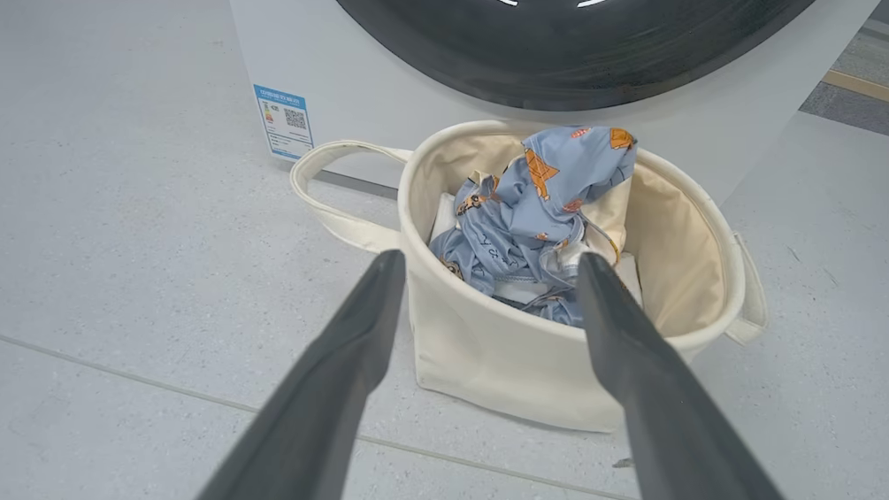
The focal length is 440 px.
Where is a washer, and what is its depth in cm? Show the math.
Location: (356, 75)
Edge pixels: (243, 55), (839, 55)
Size in pixels = 839 − 243 = 596 px
Real size ≈ 62.6 cm
Depth = focal length × real size / size in pixels = 440 × 62.6 / 596 = 46.2 cm
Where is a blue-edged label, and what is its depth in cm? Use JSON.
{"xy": [283, 121], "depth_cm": 58.4}
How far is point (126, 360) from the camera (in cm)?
44.9
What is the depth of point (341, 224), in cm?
37.0
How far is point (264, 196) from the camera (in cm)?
62.8
